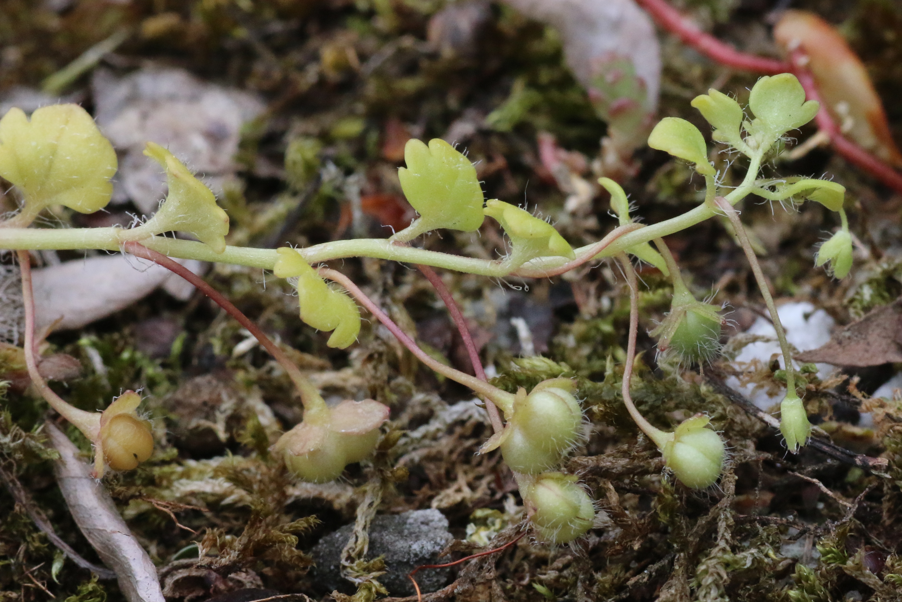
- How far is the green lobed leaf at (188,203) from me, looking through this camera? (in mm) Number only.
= 37
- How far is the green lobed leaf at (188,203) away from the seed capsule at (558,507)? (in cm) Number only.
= 1.8
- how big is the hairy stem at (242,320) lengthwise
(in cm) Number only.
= 1.0
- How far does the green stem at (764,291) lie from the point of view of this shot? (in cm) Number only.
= 3.7
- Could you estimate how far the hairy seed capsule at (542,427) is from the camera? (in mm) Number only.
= 36
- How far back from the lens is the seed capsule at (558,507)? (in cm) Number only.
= 3.6
